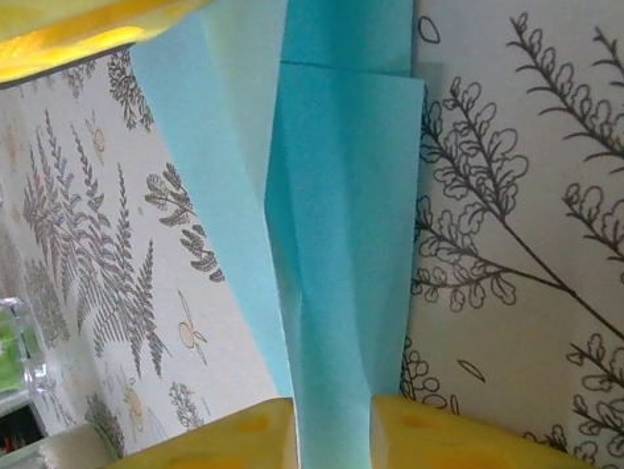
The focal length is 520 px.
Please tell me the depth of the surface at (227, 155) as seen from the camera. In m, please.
Looks like 0.11 m.

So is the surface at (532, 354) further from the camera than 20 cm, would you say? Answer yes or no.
No

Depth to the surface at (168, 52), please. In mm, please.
120 mm or so.

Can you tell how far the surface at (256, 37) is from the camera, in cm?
The surface at (256, 37) sits about 8 cm away.

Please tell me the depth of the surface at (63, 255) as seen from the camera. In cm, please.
It's roughly 24 cm from the lens.

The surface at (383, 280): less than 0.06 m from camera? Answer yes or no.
No

